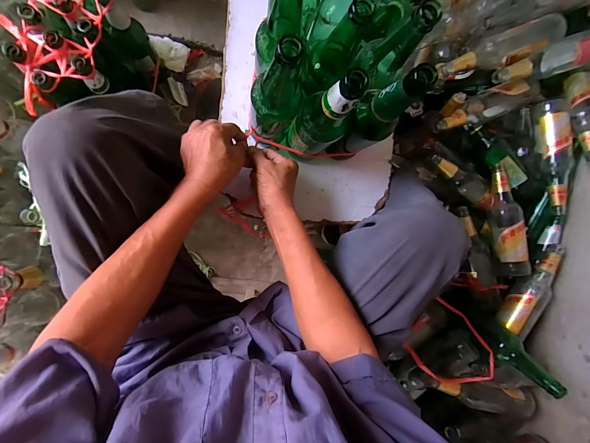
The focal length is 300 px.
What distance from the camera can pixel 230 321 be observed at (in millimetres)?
404

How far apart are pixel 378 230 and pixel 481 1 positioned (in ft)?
2.238

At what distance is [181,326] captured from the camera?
387 mm

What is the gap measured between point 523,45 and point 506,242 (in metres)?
0.437

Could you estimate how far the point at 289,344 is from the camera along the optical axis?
42.1 centimetres

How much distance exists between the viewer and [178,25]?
73.1 centimetres

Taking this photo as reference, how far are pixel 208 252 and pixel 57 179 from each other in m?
0.481

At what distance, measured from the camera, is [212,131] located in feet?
1.328

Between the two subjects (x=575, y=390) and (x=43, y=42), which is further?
(x=575, y=390)

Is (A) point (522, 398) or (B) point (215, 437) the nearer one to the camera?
(B) point (215, 437)

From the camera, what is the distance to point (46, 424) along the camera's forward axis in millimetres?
212

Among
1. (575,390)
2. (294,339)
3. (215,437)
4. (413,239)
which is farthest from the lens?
(575,390)

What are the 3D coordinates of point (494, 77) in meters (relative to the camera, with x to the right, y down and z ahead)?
(0.432, -0.311, 0.644)

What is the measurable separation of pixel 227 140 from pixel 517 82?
2.120 feet

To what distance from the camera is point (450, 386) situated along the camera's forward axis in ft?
1.999

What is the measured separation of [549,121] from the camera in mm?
657

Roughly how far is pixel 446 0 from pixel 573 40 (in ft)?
0.876

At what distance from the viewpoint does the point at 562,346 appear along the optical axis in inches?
26.10

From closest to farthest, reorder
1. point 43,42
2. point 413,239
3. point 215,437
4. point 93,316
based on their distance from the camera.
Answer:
1. point 215,437
2. point 93,316
3. point 413,239
4. point 43,42

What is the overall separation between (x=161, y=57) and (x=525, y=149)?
2.950ft

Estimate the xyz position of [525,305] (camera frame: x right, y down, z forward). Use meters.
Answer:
(0.503, 0.183, 0.649)

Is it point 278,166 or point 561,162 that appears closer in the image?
point 278,166

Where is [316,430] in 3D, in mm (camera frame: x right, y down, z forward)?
(16, 149, 213)
